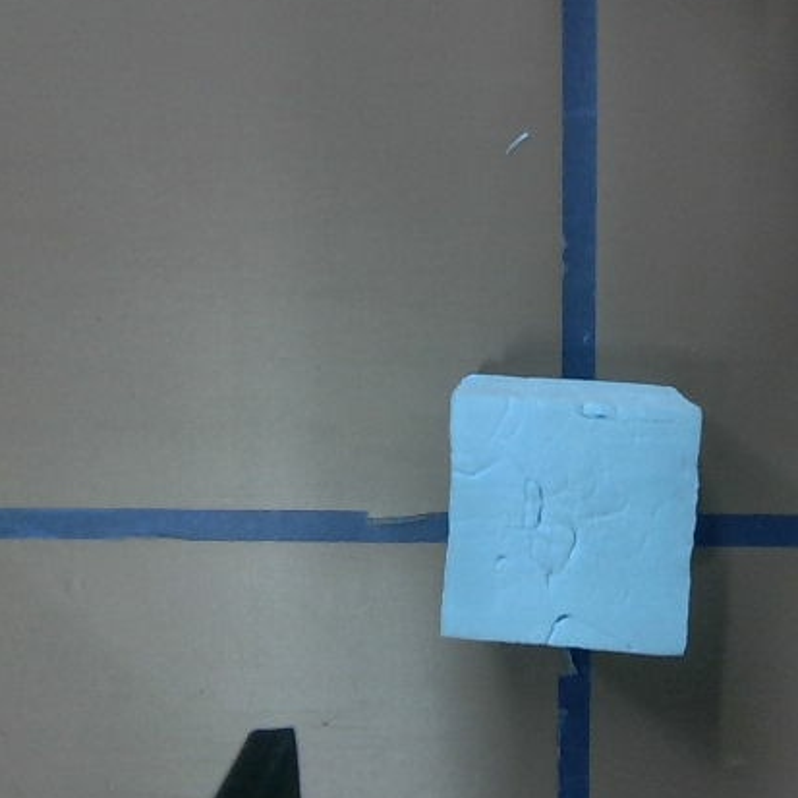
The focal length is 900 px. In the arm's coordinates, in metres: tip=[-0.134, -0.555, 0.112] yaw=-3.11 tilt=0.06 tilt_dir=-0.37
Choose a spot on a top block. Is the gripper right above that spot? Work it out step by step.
Top block: at (574, 472)
Spot straight below the gripper: (561, 644)
Error right in the picture: about 0.003 m
Error up in the picture: about 0.041 m
Picture right, in the arm's axes = (cos(yaw), sin(yaw)) = (cos(-3.11), sin(-3.11)) = (-1.000, -0.032)
Picture up, in the arm's axes = (-sin(yaw), cos(yaw)) = (0.032, -1.000)
Move = error right * picture right + error up * picture up = 0.003 * (-1.000, -0.032) + 0.041 * (0.032, -1.000) = (-0.002, -0.041) m
New position = tip + move = (-0.134, -0.555) + (-0.002, -0.041) = (-0.136, -0.596) m
Distance to move = sqrt((-0.002)^2 + (-0.041)^2) = 0.041 m
Lined up (within 0.02 m)? 0.041 >= 0.02, so no
